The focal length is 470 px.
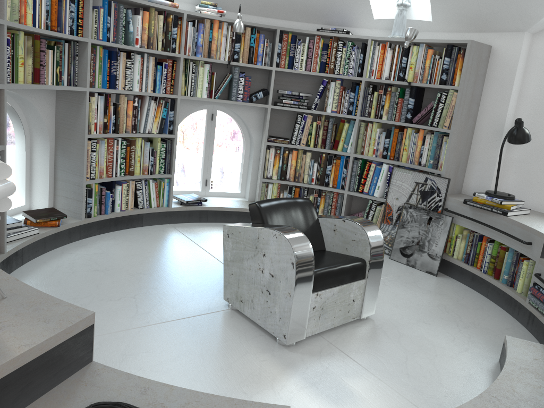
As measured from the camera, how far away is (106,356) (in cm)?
245

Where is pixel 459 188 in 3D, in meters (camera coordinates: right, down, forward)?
(1.77, -0.01, 4.45)

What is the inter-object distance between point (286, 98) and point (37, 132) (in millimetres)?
2351

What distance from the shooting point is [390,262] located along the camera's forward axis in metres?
4.41

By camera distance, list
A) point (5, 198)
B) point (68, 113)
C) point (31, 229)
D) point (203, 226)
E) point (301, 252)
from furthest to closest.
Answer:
point (203, 226) → point (68, 113) → point (31, 229) → point (301, 252) → point (5, 198)

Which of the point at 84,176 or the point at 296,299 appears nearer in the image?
the point at 296,299

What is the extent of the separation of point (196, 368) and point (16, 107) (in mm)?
2652

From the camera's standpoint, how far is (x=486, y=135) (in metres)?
4.27

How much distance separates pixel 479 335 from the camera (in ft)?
10.4

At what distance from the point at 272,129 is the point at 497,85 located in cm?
225

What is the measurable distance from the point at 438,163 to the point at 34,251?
3.50 metres

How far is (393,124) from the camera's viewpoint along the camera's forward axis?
4.55 metres

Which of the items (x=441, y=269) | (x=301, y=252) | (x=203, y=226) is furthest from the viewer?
(x=203, y=226)

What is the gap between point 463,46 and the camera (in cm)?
427

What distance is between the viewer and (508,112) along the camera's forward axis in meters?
4.11

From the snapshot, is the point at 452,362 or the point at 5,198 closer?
the point at 5,198

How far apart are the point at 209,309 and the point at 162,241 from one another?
1321mm

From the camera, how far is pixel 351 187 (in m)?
4.87

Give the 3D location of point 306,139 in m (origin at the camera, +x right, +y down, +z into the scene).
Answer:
(0.36, -0.53, 4.94)

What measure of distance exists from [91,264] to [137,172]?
3.70ft

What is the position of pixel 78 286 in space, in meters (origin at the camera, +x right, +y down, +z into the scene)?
(-1.31, 0.65, 3.18)

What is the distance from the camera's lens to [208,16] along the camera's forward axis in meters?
4.45

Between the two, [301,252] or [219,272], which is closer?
[301,252]
